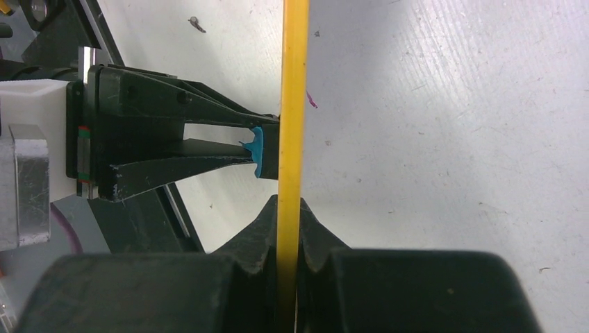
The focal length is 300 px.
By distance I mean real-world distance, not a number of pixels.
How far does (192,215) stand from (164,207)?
0.045m

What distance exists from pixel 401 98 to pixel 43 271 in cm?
64.5

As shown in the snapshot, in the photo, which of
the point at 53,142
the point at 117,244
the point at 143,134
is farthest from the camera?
the point at 117,244

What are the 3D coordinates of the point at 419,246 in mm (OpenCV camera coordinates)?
(109, 69, 259)

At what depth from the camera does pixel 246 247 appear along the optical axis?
8.4 centimetres

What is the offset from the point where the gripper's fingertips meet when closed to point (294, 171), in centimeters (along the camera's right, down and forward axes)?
(0.4, -1.7, -7.8)

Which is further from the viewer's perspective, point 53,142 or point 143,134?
point 143,134

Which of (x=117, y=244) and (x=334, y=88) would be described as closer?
(x=334, y=88)

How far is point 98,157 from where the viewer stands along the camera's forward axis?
15.7 cm

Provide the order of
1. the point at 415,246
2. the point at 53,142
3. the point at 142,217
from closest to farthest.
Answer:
the point at 53,142 < the point at 415,246 < the point at 142,217

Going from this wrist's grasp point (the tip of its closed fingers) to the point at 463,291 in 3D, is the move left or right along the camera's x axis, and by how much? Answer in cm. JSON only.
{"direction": "right", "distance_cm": 2.1}

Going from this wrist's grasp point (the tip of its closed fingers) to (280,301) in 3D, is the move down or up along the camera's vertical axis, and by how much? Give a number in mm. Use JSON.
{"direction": "down", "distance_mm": 19}

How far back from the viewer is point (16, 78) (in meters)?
0.182

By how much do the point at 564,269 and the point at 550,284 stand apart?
0.015 metres

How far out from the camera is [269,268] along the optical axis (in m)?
0.079

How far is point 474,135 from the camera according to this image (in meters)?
0.226

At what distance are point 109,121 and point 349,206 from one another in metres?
0.200

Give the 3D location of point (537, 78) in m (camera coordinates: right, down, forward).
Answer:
(0.169, -0.060, 0.204)

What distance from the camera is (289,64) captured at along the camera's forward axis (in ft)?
0.211

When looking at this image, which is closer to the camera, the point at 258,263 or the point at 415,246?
the point at 258,263

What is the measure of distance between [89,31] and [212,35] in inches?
7.28

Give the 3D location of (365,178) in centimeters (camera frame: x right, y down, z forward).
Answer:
(6.5, 1.1, 26.5)

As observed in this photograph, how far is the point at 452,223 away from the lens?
24.4cm

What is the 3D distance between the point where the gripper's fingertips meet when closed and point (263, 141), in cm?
5.7

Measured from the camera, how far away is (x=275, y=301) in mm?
83

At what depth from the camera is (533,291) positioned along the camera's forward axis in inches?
9.09

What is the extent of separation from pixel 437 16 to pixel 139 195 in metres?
0.374
